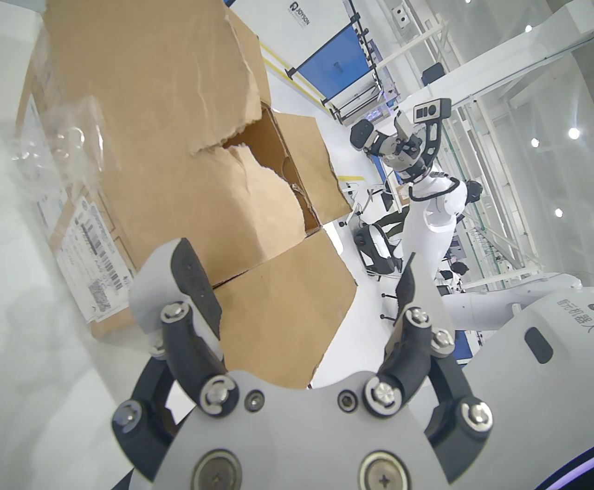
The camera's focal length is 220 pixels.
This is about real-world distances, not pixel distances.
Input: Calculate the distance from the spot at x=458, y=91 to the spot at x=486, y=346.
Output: approximately 5.50 meters
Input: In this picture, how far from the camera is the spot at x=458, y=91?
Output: approximately 4.01 meters
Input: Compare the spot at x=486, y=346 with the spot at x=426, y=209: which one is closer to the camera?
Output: the spot at x=486, y=346
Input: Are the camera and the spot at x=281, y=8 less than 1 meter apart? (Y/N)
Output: N
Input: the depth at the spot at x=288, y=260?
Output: approximately 0.27 meters
